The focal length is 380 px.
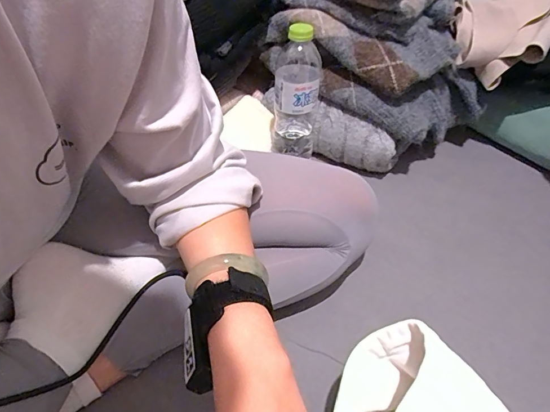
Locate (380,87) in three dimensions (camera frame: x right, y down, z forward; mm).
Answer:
(150, -171, 570)

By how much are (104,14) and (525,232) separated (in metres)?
0.612

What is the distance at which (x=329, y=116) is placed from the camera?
0.624m

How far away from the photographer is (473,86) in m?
0.643

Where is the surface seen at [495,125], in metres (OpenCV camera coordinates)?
(0.389, -0.144, 0.721)

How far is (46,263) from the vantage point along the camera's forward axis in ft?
1.144

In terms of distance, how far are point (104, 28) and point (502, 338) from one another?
488 mm

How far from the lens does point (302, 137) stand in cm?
64.5

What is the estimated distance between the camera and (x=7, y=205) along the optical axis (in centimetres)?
24.2

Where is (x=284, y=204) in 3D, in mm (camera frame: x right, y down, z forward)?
(9, -1, 408)

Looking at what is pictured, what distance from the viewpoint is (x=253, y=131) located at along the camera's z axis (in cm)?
67.8

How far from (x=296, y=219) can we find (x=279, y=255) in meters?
0.043

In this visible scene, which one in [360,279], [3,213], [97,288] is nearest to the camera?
[3,213]

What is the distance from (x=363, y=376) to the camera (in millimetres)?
321

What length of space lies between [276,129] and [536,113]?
421mm

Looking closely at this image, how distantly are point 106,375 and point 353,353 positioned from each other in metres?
0.245

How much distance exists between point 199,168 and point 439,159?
0.528 meters

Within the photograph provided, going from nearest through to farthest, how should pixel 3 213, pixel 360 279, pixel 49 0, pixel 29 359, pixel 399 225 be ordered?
pixel 49 0, pixel 3 213, pixel 29 359, pixel 360 279, pixel 399 225

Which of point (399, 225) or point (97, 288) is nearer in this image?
point (97, 288)

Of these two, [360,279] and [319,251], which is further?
[360,279]

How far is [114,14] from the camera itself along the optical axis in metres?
0.212

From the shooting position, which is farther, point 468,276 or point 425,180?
point 425,180

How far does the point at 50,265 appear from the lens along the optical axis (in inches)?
13.76
